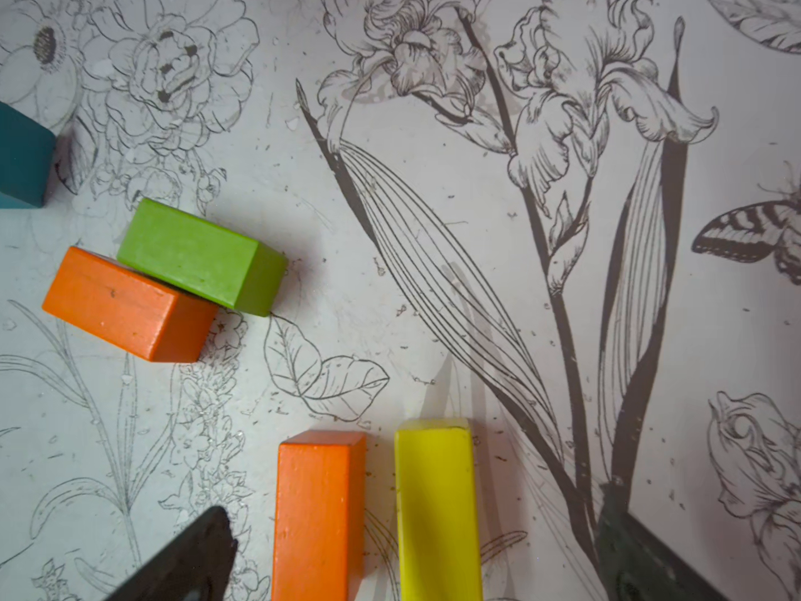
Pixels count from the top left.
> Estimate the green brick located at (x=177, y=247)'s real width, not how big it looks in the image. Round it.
3 centimeters
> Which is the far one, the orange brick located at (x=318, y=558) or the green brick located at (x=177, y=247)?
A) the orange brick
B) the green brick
B
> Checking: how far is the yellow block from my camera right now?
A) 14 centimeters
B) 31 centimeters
A
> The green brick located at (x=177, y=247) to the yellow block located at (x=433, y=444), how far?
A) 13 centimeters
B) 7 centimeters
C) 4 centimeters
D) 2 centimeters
A
